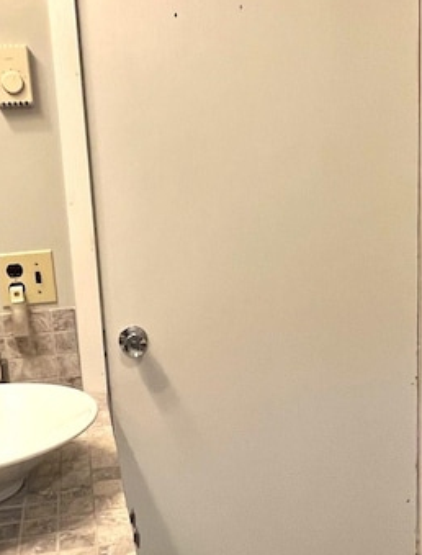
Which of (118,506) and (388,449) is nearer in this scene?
(118,506)

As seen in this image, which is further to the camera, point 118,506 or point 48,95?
point 48,95

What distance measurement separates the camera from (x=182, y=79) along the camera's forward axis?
1579mm

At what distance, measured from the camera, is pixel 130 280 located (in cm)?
165

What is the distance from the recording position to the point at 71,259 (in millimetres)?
1620

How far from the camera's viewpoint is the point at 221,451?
1734mm

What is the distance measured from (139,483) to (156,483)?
1.5 inches

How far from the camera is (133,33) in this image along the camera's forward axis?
156 centimetres

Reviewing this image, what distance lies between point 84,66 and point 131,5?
0.17 m

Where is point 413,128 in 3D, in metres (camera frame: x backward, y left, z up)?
(-1.64, -0.49, 0.36)

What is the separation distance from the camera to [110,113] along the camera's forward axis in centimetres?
158

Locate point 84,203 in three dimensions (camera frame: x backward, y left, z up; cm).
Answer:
(-159, 27, 16)

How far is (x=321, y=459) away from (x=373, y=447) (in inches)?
5.5

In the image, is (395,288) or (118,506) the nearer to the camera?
(118,506)

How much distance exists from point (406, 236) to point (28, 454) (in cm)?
104

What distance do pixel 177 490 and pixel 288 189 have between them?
77cm

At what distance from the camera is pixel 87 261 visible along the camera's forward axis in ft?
5.29

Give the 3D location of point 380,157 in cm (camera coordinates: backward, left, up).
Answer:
(-164, -41, 29)

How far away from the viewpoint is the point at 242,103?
1.60m

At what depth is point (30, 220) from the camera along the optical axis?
162 cm

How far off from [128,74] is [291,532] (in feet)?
3.87
